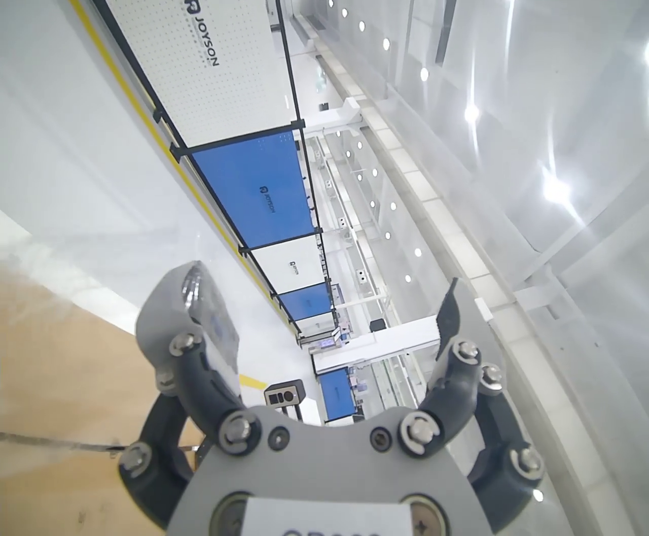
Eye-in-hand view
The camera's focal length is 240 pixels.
Quick sanity check: the surface at (446, 431) more than 0.1 meters out from the camera? No.
Quick one: how much further out is the surface at (102, 191) than the surface at (201, 349) in m? 1.16 meters.
The surface at (530, 123) is how far from the camera in m? 3.49 meters.
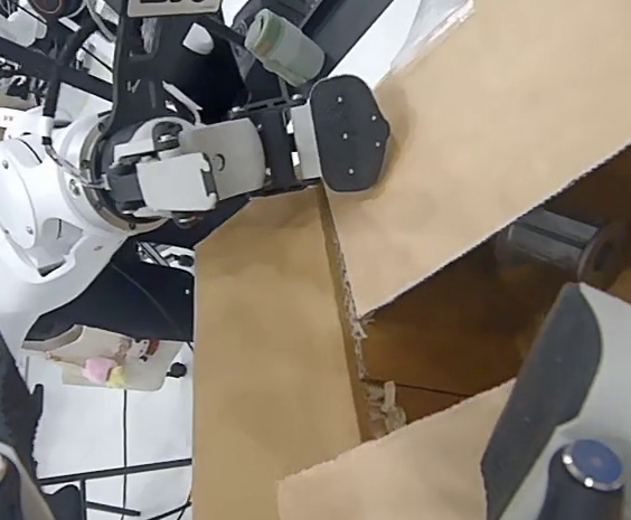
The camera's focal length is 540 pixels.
Quick sanity check: the small metal cylinder at pixel (562, 248) more than 0.18 meters out from the camera? Yes.
Quick one: how much further out is the surface at (124, 134) than the surface at (574, 413) in m? 0.22 meters.
The surface at (482, 286) is how far from the camera in m? 0.34 meters.
